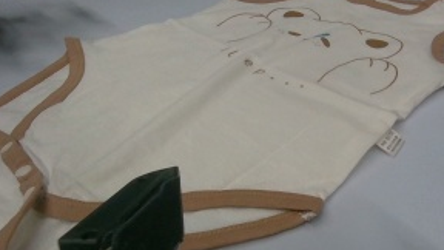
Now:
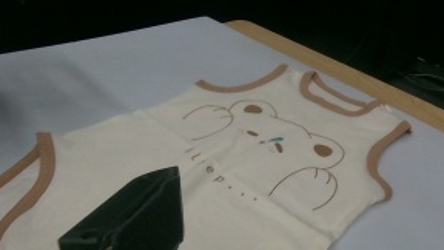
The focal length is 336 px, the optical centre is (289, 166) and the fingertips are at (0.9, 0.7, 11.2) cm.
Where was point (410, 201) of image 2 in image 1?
out of view
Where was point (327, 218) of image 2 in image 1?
[389, 100]
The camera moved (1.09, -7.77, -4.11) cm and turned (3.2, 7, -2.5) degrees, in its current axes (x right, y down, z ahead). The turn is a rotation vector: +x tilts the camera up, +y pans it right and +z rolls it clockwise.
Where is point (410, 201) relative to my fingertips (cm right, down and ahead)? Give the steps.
Match in image 1: out of view, so can't triangulate
Estimated depth ≈ 32.5 cm
Right of the camera = (x - centre x) * depth / focal length = (410 - 289) * 32.5 / 336 = 11.7 cm
Down from the camera = (y - centre y) * depth / focal length = (201 - 166) * 32.5 / 336 = 3.4 cm
Offset = (right, down, depth) - fingertips = (11.7, 3.4, 32.5) - (0.9, 0.7, 11.2) = (10.8, 2.7, 21.3) cm
If I closed now, would that point be between the fingertips? no
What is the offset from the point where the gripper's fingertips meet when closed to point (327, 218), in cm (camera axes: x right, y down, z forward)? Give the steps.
Match in image 1: (389, 100)
Lens distortion: small
With the camera's turn undone = (389, 100) rotated by (-3.2, -7, 2.5) degrees = (347, 124)
Parallax in y = 124 - 218 = -94 px
Pixels from centre = 124 - 166 = -42 px
Depth = (focal length * move down - pixels from centre * move ahead) / parallax = (336 * (-7.77) - (-42) * (-4.11)) / (-94) = (-2610.72 - 172.62) / (-94) = -2783.34 / (-94) = 29.6 cm
Right of the camera = (x - centre x) * depth / focal length = (327 - 289) * 29.6 / 336 = 3.3 cm
Down from the camera = (y - centre y) * depth / focal length = (218 - 166) * 29.6 / 336 = 4.6 cm
Offset = (right, down, depth) - fingertips = (3.3, 4.6, 29.6) - (0.9, 0.7, 11.2) = (2.4, 3.9, 18.4) cm
If I closed now, would that point be between the fingertips? no
